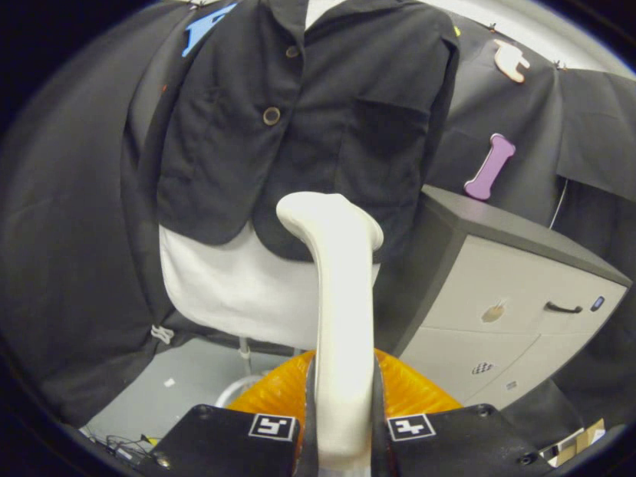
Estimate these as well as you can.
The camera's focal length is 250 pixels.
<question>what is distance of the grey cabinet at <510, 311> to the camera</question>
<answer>9.9 in</answer>
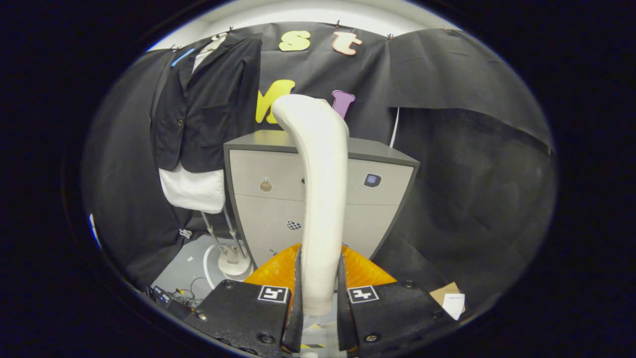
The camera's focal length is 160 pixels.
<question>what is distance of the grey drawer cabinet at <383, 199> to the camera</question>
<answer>18.1 in</answer>
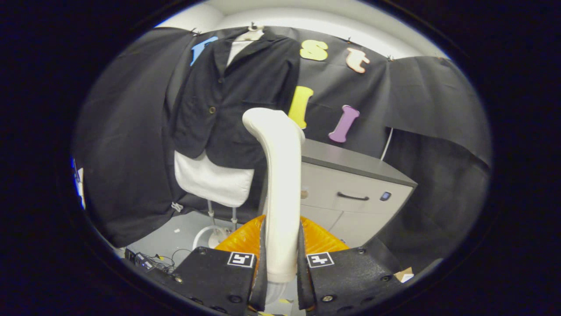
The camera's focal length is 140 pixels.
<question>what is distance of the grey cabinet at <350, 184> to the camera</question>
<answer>14.6 in</answer>
